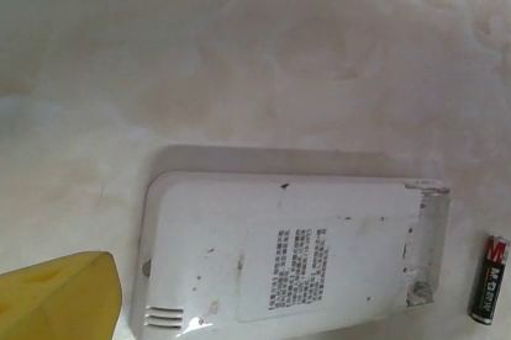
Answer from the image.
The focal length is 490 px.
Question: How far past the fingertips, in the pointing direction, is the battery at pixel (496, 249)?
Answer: Ignoring sideways offset, the battery at pixel (496, 249) is ahead of the fingertips along the gripper's axis by 115 millimetres.

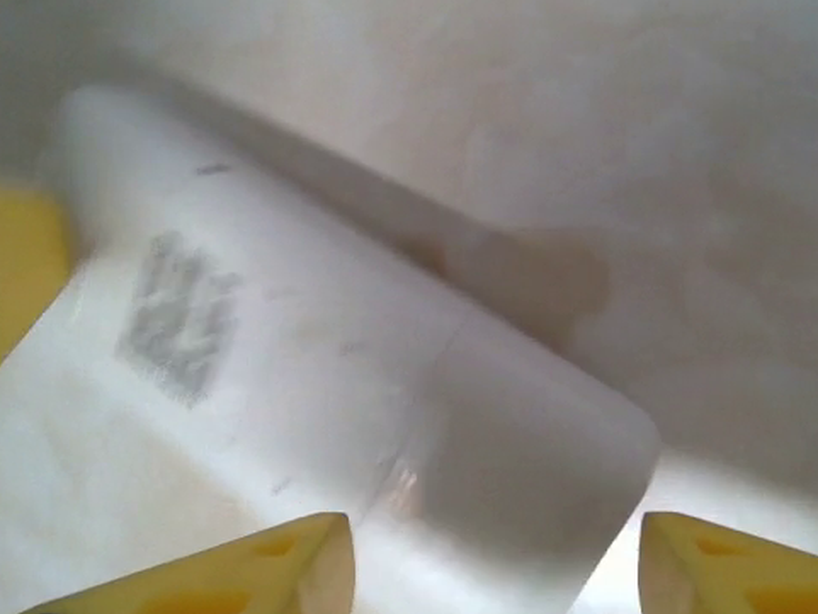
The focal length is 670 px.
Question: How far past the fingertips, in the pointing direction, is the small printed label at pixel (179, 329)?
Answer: Ignoring sideways offset, the small printed label at pixel (179, 329) is ahead of the fingertips along the gripper's axis by 38 millimetres.

